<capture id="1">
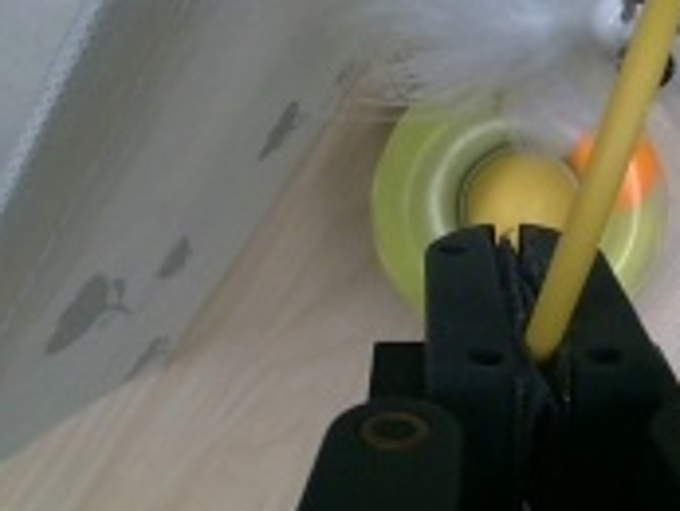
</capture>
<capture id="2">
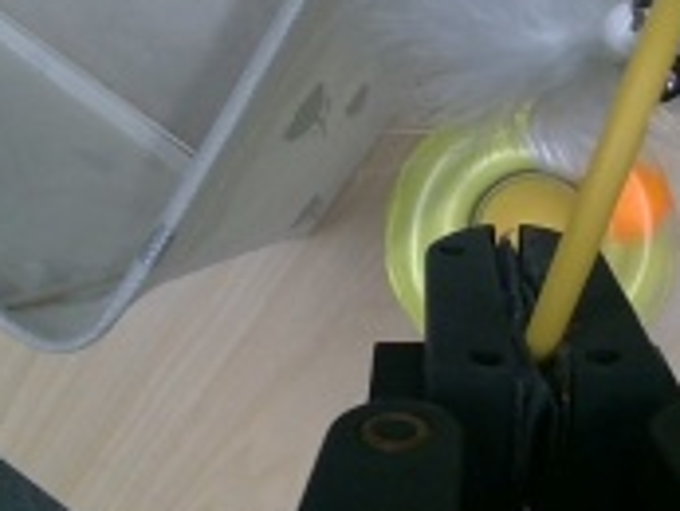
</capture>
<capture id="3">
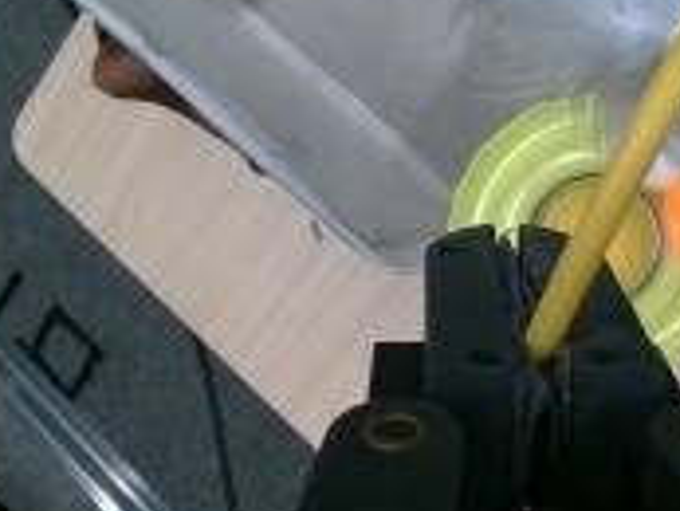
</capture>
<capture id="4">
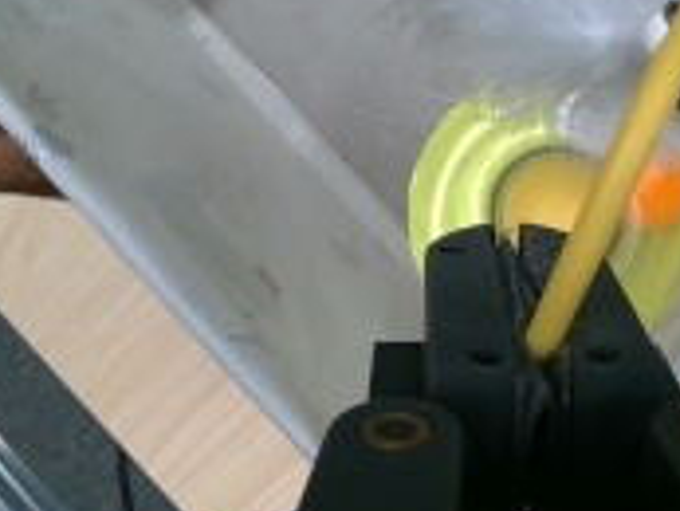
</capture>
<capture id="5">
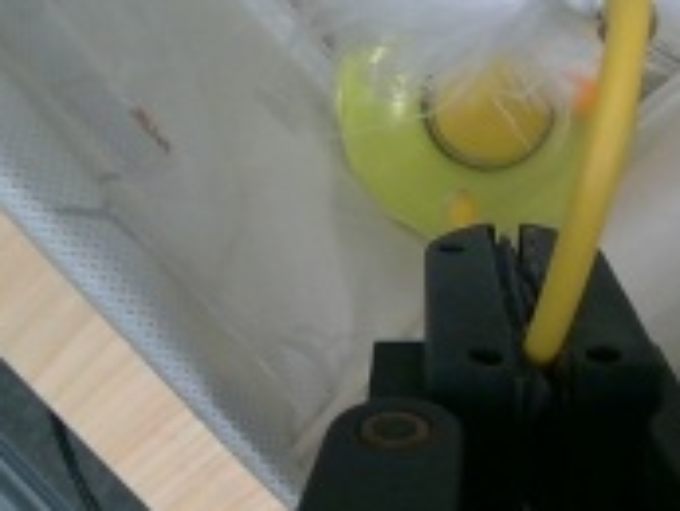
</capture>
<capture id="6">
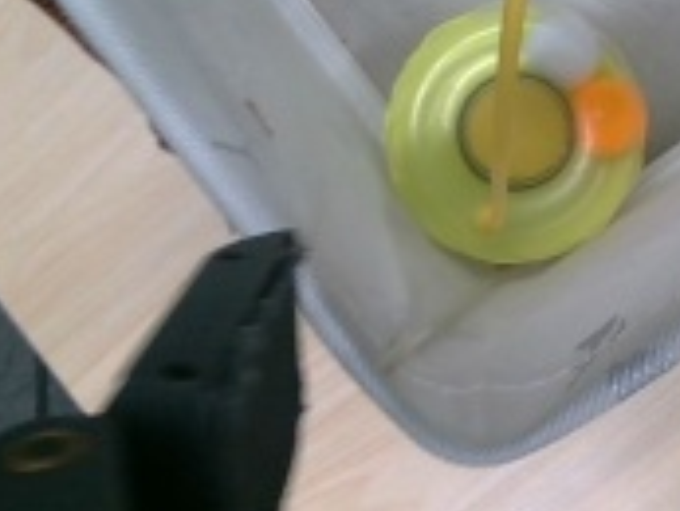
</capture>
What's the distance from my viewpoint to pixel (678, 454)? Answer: 13.0 inches.
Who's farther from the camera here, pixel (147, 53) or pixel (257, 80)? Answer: Pixel (257, 80).
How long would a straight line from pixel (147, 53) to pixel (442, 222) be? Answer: 5.8 inches.
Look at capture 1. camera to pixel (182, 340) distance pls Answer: 13.0 inches.
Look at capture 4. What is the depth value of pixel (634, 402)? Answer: 3.2 inches.
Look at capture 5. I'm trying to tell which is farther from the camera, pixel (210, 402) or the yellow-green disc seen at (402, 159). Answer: The yellow-green disc seen at (402, 159).
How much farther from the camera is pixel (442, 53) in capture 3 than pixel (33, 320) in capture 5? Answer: 5.2 inches.
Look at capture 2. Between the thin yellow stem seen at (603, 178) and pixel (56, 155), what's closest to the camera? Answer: The thin yellow stem seen at (603, 178).
